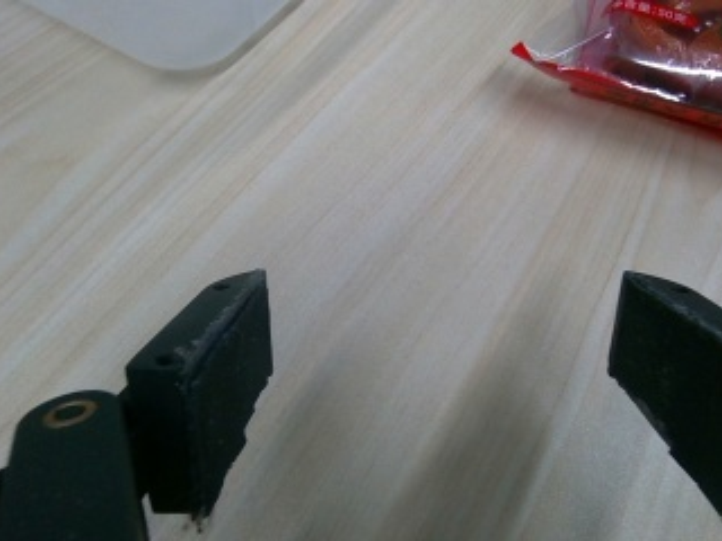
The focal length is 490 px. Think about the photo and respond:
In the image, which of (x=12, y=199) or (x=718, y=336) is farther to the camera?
(x=12, y=199)

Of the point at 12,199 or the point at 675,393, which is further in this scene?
the point at 12,199

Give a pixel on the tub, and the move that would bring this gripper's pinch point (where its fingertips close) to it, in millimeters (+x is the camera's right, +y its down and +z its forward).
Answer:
[170,30], offset (-85, -91, 63)

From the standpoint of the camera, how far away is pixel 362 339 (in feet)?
0.420

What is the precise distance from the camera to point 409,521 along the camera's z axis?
0.108 m

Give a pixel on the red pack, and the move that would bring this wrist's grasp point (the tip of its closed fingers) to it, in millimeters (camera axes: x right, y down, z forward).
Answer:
[714, 59], offset (92, -74, 32)

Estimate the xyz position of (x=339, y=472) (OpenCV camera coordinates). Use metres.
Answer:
(-0.005, 0.047, 0.113)

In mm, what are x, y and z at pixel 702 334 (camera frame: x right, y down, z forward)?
(51, 10, 69)

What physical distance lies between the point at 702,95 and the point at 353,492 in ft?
0.514

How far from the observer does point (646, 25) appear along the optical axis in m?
0.151

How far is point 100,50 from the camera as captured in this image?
17.7 centimetres

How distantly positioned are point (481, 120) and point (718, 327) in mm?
112

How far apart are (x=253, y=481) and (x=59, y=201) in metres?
0.100

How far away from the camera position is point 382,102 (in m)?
0.166

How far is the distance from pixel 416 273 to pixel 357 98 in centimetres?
6.9

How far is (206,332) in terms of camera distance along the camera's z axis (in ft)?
0.239

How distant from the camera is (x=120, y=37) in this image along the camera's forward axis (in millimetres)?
174

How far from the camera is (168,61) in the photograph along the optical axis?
167 millimetres

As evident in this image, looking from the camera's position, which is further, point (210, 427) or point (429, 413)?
point (429, 413)
